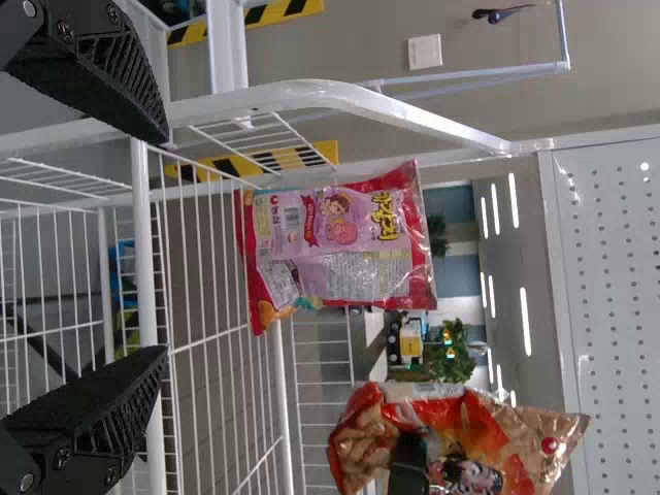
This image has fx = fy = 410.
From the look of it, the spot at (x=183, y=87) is 1.72 meters from the camera.
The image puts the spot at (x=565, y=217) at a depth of 0.46 meters.
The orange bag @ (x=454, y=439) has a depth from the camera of 0.33 meters.
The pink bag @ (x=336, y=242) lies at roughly 0.44 meters from the camera.
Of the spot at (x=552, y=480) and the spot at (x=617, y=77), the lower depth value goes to the spot at (x=552, y=480).
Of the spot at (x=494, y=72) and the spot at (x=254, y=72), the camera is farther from the spot at (x=254, y=72).
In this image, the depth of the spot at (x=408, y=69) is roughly 1.49 meters.
